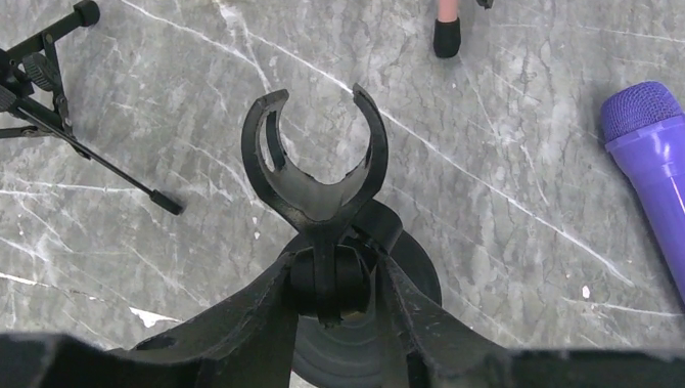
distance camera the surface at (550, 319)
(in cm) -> about 28.5 cm
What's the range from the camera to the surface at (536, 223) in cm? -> about 30.1 cm
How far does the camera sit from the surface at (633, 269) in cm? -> about 29.0 cm
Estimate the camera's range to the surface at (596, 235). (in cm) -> about 29.7 cm
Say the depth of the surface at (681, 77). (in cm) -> about 32.2 cm
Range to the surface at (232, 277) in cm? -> about 30.2 cm
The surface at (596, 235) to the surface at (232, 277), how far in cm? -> about 25.2 cm
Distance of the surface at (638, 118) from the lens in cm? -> about 27.2 cm
